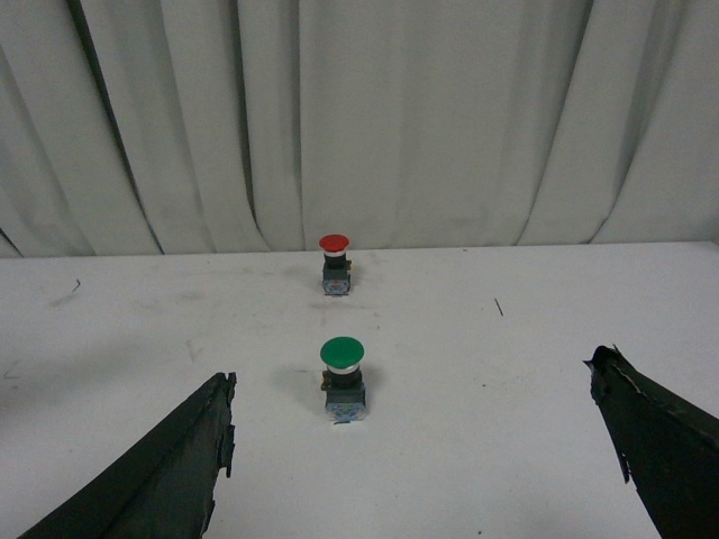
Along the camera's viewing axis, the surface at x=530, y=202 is 64.8 centimetres out.
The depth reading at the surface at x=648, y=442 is 8.5 centimetres.
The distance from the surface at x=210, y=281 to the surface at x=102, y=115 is 25.4 centimetres.
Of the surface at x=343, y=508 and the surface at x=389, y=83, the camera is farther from the surface at x=389, y=83.
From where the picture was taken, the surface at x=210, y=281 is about 63.7 centimetres away.
